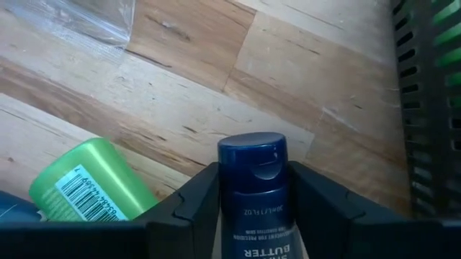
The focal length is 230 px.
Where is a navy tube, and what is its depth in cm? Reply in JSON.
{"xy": [253, 188], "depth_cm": 8.7}
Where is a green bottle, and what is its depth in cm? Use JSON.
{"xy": [91, 183], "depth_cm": 9.4}
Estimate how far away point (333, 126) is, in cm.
11.3
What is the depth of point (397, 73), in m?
0.108
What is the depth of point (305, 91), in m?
0.113
